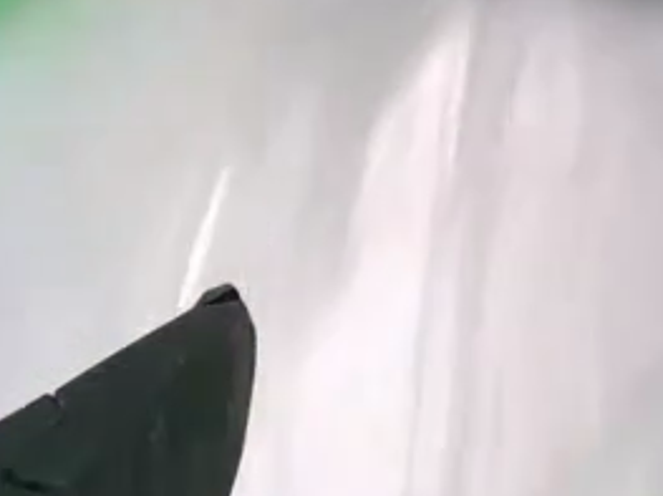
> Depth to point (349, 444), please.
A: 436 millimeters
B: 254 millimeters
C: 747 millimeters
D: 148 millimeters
B
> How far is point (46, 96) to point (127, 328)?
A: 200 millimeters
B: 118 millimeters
B
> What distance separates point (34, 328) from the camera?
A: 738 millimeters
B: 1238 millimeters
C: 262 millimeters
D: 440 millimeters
C
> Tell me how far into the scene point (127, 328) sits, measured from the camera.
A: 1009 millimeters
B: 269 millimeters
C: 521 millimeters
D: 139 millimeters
B
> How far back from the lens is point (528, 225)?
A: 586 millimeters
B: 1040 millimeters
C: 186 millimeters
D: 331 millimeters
D
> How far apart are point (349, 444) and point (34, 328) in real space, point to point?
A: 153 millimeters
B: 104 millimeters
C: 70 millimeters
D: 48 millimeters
B
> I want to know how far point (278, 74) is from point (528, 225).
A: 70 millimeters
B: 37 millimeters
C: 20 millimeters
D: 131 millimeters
D
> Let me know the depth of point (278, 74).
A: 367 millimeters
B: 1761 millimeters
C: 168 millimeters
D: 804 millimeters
A
